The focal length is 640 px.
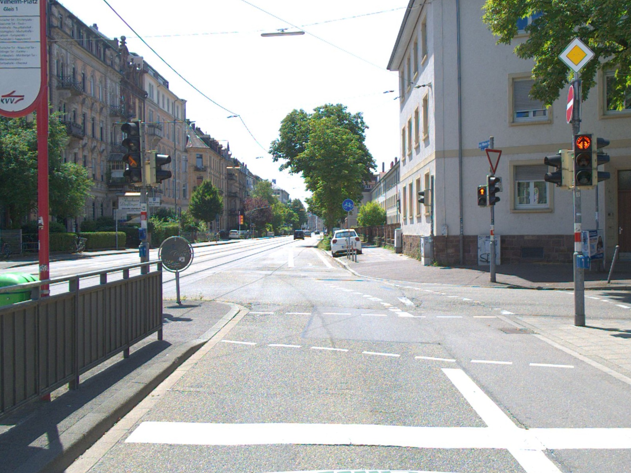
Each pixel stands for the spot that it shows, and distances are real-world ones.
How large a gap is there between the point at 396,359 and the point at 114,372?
10.9ft

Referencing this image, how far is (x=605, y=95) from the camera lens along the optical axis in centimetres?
2176

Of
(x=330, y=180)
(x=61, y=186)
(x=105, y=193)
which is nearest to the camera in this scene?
(x=61, y=186)

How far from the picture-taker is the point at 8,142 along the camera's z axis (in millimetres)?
35856

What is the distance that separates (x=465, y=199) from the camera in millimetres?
23684

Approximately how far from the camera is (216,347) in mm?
8589

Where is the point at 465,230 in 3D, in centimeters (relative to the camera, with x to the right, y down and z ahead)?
(558, -21, 2369)

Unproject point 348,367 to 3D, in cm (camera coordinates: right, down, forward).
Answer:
(38, 141, 721)

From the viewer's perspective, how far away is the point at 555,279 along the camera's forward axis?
18632 mm

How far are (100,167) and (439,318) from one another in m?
56.4

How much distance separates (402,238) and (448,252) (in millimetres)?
11203

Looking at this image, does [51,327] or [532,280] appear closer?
[51,327]

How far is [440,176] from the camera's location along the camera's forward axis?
2393cm

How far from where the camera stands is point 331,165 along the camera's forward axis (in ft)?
172

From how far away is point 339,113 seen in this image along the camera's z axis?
212ft

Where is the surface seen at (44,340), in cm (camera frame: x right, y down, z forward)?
(-210, 77, 503)

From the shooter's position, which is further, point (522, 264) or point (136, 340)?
point (522, 264)

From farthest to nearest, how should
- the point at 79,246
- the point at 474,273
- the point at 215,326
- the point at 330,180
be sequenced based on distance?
the point at 330,180
the point at 79,246
the point at 474,273
the point at 215,326

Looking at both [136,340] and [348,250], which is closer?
[136,340]

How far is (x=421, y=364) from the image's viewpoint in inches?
299

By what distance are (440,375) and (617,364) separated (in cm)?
227

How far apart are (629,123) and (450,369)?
56.9 ft

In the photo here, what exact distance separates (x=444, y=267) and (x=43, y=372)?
19.5 meters
